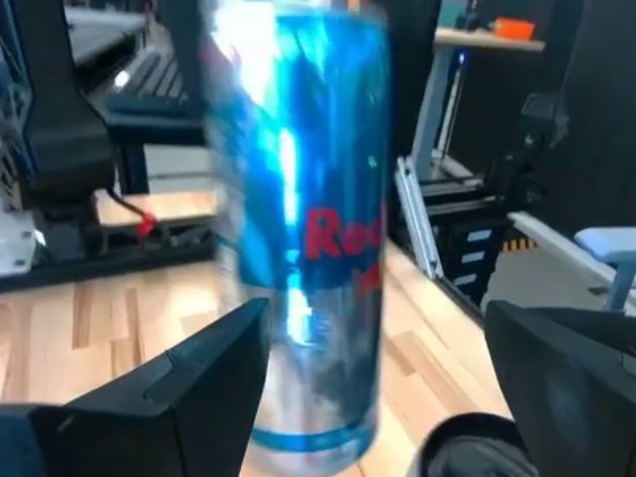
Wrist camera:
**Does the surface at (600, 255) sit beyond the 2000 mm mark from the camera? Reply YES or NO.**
NO.

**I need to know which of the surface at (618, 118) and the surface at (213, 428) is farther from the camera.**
surface at (618, 118)

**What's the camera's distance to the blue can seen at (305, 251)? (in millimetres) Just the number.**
114

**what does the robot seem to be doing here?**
picking up or moving a drink can

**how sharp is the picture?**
a bit blurry, especially up close

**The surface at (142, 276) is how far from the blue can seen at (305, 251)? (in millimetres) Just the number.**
379

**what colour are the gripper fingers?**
the gripper fingers are black.

